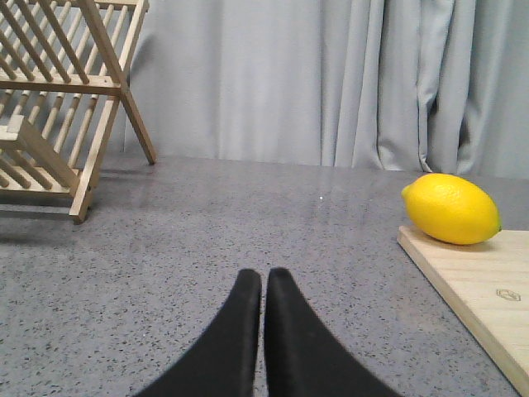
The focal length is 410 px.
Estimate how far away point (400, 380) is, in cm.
24.8
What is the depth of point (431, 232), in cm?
39.7
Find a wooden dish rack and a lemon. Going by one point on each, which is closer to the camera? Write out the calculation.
Wooden dish rack: pixel (60, 99), depth ≈ 54.3 cm
Lemon: pixel (452, 209), depth ≈ 37.6 cm
Depths: 37.6 < 54.3
Answer: lemon
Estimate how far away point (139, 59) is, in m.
0.719
